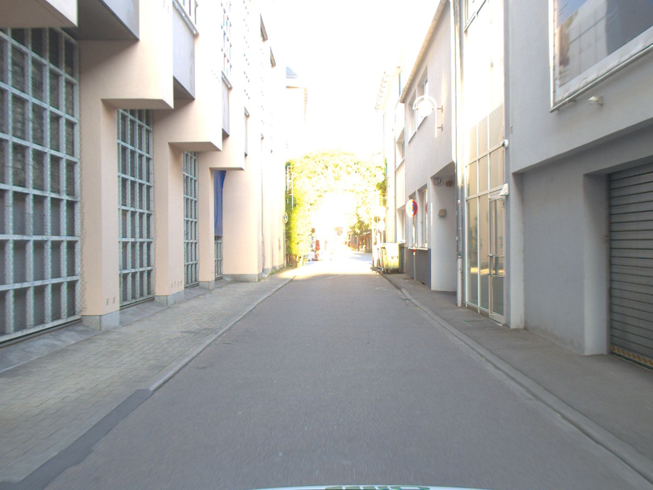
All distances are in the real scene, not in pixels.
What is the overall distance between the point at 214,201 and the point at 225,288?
267cm

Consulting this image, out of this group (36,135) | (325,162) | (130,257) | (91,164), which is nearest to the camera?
(36,135)

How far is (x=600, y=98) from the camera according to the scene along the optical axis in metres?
7.56

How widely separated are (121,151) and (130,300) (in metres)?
2.85

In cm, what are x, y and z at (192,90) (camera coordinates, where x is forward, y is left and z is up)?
(1489, 300, 332)

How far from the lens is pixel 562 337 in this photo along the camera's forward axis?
381 inches

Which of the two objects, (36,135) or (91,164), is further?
(91,164)

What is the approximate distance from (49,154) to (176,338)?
324 cm

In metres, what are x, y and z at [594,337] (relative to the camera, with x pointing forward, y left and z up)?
(8.65, -3.55, -1.17)

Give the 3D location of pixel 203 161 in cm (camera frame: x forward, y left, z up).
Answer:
(2039, 379, 245)

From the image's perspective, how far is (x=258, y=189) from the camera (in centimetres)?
2505

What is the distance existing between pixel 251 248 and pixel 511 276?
578 inches

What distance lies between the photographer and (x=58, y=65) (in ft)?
35.4

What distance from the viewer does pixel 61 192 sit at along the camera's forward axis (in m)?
10.1

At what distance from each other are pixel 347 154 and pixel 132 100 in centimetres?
3042

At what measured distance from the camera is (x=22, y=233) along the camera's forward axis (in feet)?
29.2

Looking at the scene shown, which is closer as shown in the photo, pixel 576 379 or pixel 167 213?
pixel 576 379

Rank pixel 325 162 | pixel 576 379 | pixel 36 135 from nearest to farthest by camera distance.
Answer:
pixel 576 379 → pixel 36 135 → pixel 325 162

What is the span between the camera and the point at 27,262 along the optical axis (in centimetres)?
899

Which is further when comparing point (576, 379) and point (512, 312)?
point (512, 312)

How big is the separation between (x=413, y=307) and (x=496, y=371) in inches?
322

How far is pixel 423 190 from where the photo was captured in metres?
23.6

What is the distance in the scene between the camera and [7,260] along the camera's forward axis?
8.60 meters
